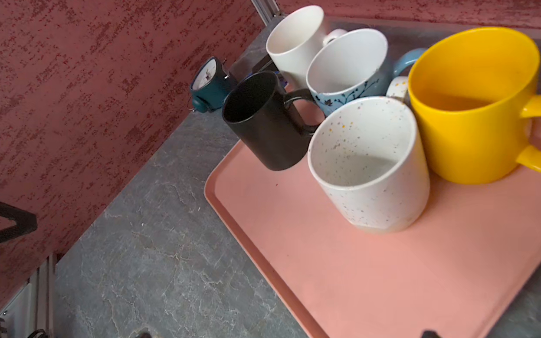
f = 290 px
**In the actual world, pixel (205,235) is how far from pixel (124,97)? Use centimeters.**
It comes to 38.3 centimeters.

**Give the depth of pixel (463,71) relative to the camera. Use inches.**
Its depth is about 9.7 inches.

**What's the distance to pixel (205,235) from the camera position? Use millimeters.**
Roughly 426 millimeters.

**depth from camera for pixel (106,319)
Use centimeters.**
Maybe 44.6 centimeters.

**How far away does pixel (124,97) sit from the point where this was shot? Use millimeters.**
I'd estimate 641 millimeters.

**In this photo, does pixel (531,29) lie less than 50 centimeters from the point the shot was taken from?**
Yes.

